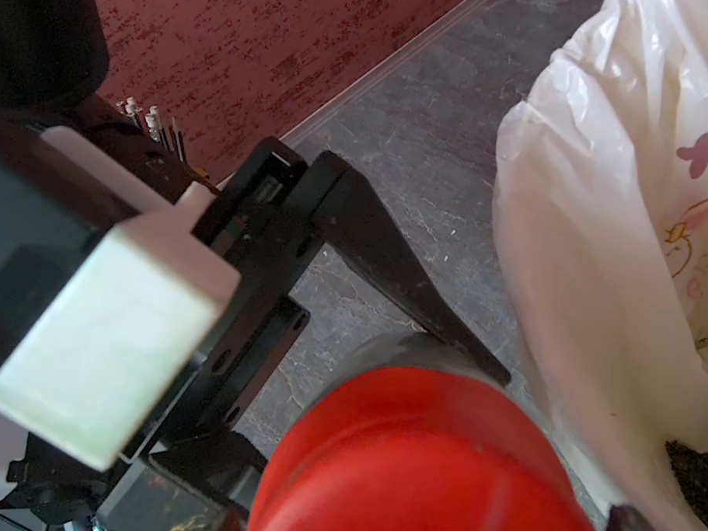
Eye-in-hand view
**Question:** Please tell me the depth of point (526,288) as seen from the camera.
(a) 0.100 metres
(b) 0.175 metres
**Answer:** b

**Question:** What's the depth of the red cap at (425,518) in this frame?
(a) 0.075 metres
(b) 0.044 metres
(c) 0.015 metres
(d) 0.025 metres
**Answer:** a

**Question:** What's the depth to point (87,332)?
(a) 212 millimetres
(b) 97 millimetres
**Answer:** b

